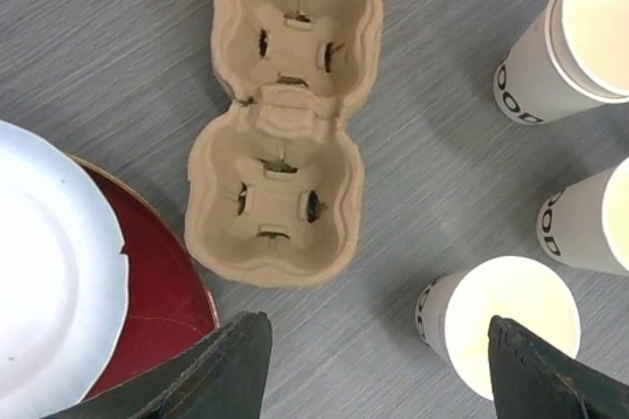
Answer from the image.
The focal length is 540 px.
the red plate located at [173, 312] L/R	Left.
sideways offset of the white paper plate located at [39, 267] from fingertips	Left 0.222 m.
